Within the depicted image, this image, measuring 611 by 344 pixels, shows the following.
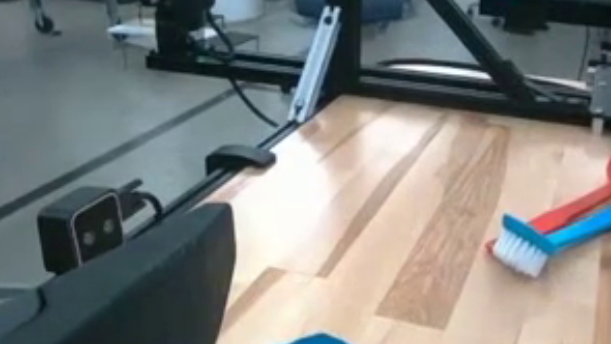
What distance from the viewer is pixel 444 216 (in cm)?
54.9

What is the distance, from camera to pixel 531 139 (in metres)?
0.674

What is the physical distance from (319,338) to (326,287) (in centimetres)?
13.5

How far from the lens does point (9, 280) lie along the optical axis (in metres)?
1.831

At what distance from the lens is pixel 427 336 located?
0.420 metres

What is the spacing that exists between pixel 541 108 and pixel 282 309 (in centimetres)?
42.6

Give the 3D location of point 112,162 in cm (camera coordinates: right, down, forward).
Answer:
(-62.1, -3.7, 233.4)

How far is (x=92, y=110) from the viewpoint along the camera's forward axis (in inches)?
107.22

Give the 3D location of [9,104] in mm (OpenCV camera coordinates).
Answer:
(-1139, -271, 2798)

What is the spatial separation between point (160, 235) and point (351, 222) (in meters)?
0.454

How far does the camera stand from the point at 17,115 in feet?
8.909

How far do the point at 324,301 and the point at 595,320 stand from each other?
0.590ft

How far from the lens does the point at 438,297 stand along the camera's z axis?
45.6 cm

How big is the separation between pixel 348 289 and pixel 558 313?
14.2cm

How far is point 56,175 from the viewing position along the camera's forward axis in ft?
7.454

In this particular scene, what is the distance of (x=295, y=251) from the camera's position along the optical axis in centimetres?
51.0

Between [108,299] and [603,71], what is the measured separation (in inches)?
31.67

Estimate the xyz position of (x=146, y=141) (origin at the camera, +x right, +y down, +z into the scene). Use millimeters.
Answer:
(-548, -111, 2470)
